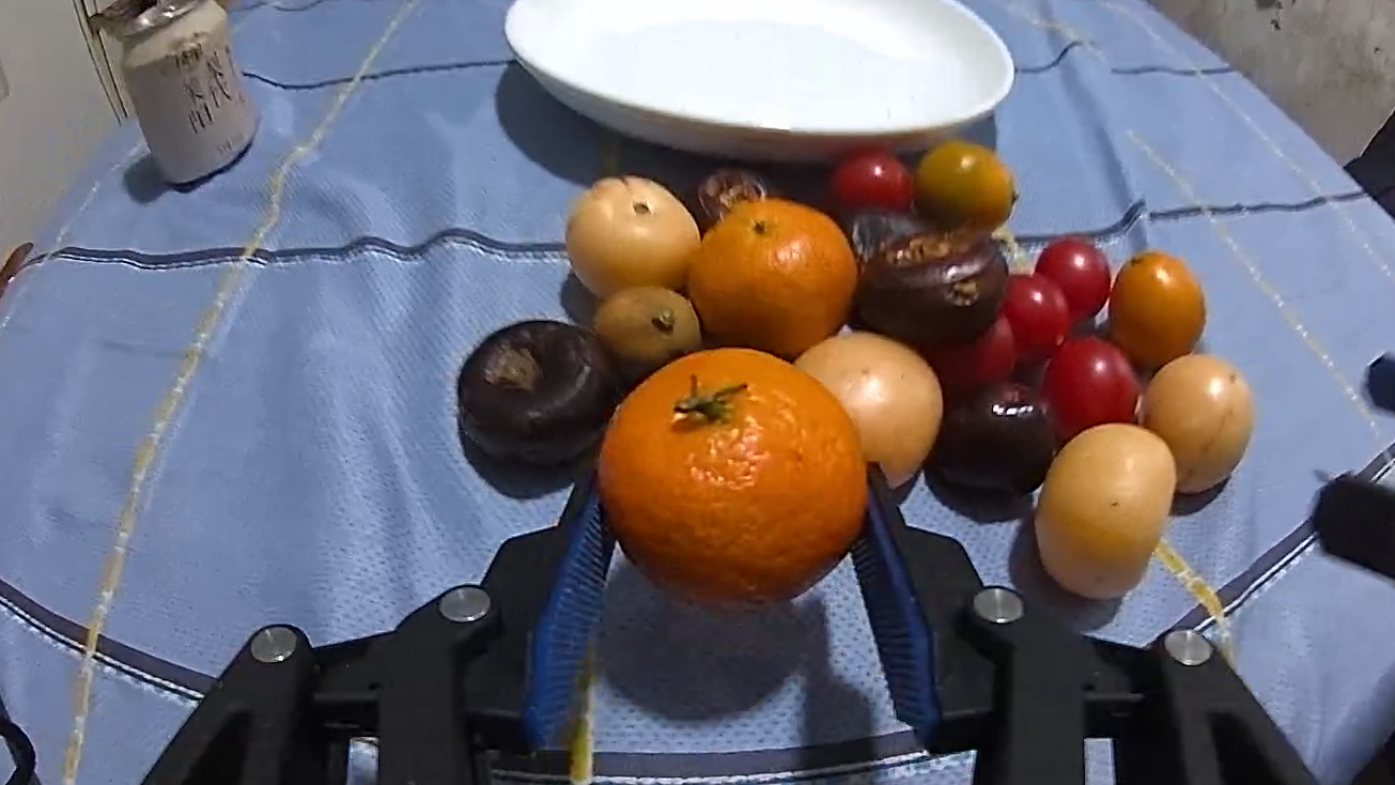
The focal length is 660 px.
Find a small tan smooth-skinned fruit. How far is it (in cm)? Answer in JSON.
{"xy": [629, 229], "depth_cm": 18.9}
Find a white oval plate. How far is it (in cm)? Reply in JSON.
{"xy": [753, 50], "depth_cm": 33.2}
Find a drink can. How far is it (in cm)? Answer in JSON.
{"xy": [206, 123], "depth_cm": 23.8}
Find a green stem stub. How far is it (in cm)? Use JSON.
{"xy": [706, 408], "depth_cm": 9.8}
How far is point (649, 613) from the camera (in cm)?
13.8
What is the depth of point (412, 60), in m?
0.34
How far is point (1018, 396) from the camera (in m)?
0.15
